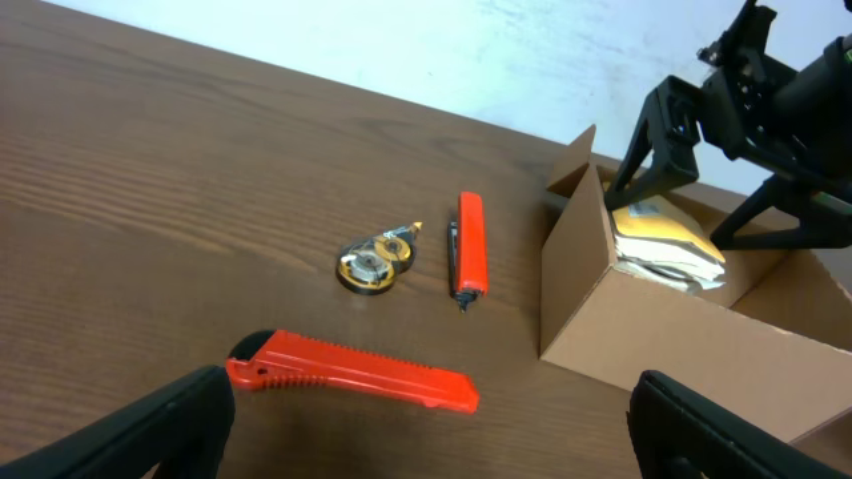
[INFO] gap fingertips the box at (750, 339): 24.4 cm
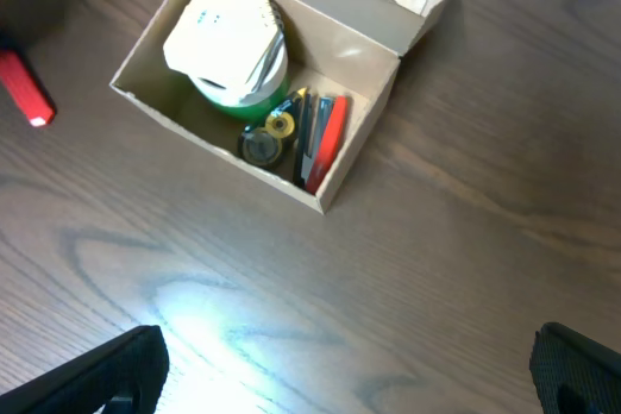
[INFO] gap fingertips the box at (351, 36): 28.8 cm
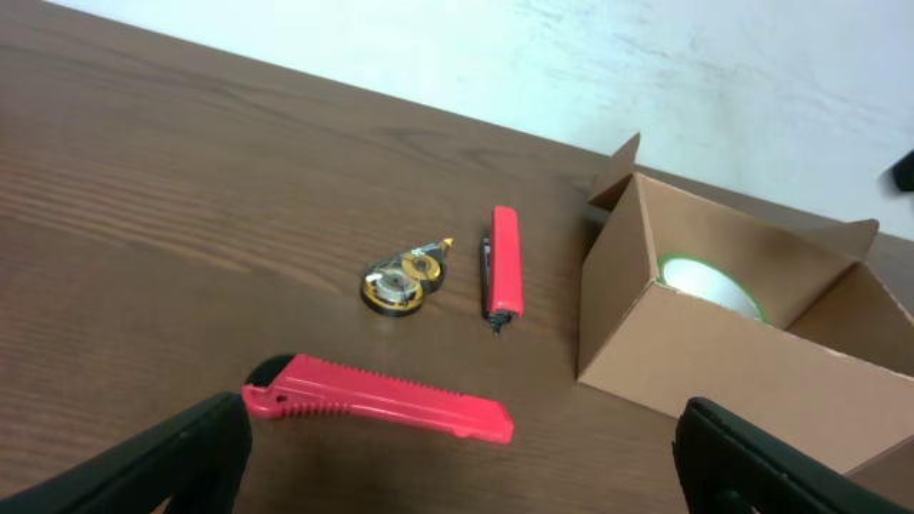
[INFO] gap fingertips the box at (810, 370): 24.8 cm
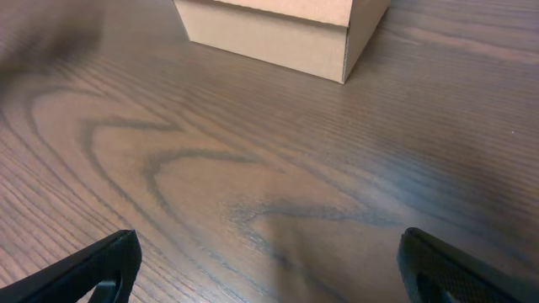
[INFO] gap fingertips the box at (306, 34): 18.9 cm
